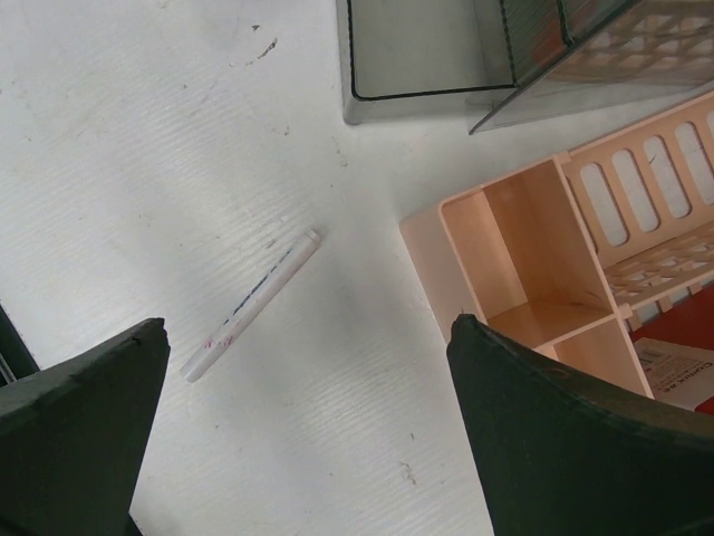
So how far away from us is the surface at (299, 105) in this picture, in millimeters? 313 mm
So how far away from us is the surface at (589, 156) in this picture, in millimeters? 334 mm
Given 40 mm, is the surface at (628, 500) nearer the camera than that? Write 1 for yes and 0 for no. 0
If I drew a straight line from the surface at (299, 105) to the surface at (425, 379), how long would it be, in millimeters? 197 mm
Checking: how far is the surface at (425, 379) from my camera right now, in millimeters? 321 mm
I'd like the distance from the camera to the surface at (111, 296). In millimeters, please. 294 mm
